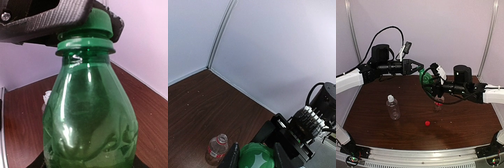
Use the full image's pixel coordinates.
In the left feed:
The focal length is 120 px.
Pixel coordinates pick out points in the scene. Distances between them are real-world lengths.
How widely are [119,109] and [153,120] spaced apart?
440mm

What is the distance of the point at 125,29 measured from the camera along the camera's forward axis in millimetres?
596

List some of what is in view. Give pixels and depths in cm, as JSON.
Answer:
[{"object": "green bottle", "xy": [88, 119], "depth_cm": 5.5}, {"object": "cap", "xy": [92, 21], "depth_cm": 5.6}]

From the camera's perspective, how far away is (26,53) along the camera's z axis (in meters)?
0.59

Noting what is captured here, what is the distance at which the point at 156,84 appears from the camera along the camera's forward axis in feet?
1.74

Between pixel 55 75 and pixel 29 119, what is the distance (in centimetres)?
32.3

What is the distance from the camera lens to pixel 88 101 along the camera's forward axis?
0.06 m

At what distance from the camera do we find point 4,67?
1.878ft

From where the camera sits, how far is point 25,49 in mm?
577

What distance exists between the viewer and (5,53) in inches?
21.12

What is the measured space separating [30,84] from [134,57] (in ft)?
1.99

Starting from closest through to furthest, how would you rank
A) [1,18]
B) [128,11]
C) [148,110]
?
1. [1,18]
2. [148,110]
3. [128,11]

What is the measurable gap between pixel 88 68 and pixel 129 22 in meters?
0.64

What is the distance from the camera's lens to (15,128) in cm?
40.3

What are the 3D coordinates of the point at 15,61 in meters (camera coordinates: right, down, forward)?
(-0.385, -0.126, 0.585)

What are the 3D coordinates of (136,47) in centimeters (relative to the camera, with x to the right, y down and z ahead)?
(28.3, -19.8, 57.6)

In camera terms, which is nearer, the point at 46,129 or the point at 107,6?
the point at 46,129

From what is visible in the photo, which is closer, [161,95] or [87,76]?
[87,76]
